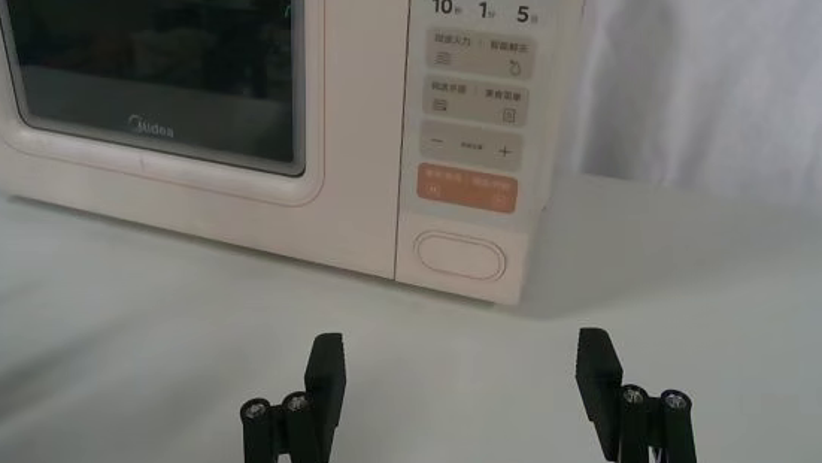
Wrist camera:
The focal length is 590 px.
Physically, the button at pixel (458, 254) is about 57 millimetres in length.
